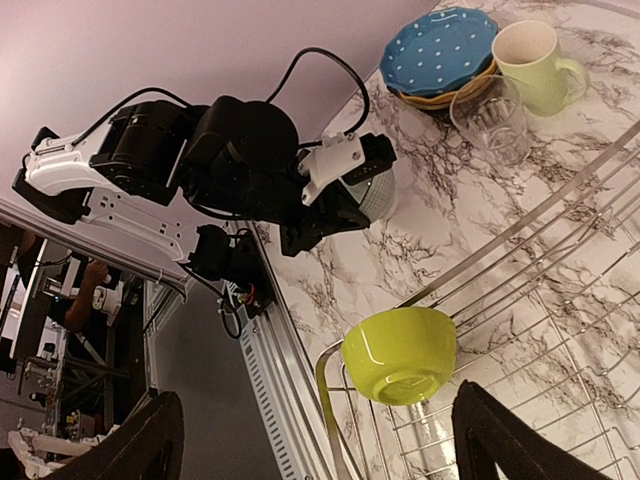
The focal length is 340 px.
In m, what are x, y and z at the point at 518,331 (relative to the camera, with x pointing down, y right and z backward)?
(0.094, 0.206, -0.294)

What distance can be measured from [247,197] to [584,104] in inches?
16.13

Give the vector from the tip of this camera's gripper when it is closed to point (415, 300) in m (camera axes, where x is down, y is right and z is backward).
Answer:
(0.002, 0.086, -0.188)

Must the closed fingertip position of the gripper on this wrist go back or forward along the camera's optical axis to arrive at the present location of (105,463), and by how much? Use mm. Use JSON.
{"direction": "back", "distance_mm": 40}

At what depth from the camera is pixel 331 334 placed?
469 mm

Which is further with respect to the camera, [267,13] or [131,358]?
[131,358]

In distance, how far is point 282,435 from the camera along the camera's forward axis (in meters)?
0.451

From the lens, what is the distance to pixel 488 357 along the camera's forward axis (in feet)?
1.006

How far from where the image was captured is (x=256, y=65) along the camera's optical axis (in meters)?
0.643

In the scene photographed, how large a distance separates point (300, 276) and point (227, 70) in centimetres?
43.3

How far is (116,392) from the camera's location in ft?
9.394

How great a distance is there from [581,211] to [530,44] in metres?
0.207

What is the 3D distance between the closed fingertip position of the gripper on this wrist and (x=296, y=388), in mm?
415

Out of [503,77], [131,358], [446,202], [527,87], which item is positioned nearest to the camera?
[527,87]

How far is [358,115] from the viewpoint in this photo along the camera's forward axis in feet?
2.053

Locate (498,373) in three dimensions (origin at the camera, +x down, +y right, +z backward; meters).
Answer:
(0.135, 0.186, -0.291)

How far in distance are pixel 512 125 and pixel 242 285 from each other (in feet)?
1.702

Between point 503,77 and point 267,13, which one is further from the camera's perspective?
point 267,13

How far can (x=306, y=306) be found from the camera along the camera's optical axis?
20.66 inches

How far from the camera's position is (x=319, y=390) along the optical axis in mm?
303

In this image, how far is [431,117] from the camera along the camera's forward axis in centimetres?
48.7

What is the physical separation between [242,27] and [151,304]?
87.6 centimetres

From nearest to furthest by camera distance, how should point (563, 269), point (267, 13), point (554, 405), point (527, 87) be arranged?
point (554, 405)
point (563, 269)
point (527, 87)
point (267, 13)

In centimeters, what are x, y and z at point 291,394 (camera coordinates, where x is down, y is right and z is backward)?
(23.2, -3.1, -47.5)

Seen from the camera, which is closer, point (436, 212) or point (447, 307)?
point (447, 307)

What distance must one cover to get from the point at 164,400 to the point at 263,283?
1.777ft

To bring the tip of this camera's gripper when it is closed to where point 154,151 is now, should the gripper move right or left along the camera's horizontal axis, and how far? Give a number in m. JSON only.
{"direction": "left", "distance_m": 0.131}
